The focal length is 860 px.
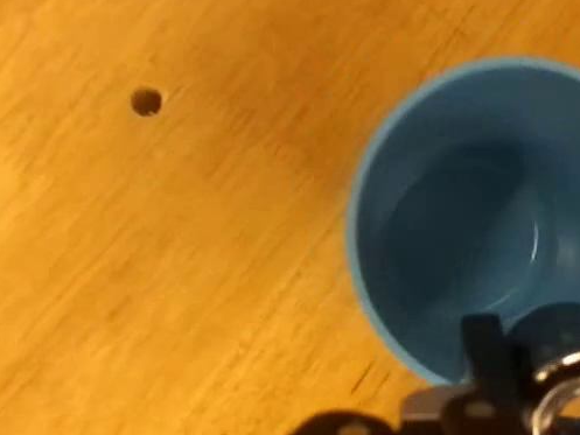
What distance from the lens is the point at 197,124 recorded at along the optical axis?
283 mm

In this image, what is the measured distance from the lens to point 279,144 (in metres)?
0.279

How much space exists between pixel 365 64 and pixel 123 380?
0.416 feet

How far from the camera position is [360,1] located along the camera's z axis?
0.279m

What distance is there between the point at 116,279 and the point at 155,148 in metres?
0.043

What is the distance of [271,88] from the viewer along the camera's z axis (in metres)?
0.281

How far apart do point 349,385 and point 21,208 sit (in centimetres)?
11.7

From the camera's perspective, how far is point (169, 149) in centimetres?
28.3

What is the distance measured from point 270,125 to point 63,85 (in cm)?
6.6

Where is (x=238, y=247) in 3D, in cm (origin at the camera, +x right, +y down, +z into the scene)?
(-1.6, 1.0, 27.9)

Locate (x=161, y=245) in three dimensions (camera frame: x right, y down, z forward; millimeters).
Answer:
(-40, 9, 282)

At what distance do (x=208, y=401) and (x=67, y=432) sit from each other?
0.045 m

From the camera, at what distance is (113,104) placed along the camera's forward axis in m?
0.286

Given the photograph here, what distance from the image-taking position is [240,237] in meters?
0.279

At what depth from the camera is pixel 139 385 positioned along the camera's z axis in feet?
0.918

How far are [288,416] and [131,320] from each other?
0.059 metres

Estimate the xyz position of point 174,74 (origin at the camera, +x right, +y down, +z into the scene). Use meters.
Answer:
(-0.035, -0.045, 0.284)

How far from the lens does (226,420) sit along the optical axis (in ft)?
0.905
